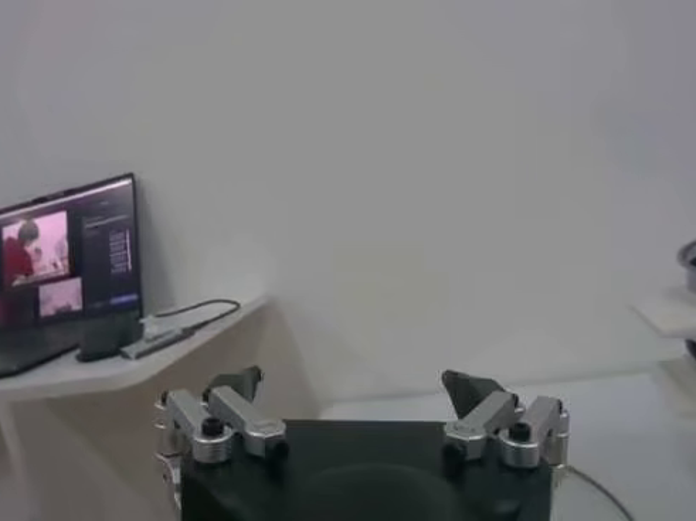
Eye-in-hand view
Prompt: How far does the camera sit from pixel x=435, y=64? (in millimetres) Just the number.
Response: 683

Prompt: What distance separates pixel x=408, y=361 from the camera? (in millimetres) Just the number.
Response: 735

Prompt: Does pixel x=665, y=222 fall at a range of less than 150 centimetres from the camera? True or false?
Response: true

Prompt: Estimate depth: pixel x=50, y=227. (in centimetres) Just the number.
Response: 85.7

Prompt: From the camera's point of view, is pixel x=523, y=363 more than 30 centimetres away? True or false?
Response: true

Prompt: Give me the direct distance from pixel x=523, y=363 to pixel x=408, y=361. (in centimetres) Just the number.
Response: 16.9

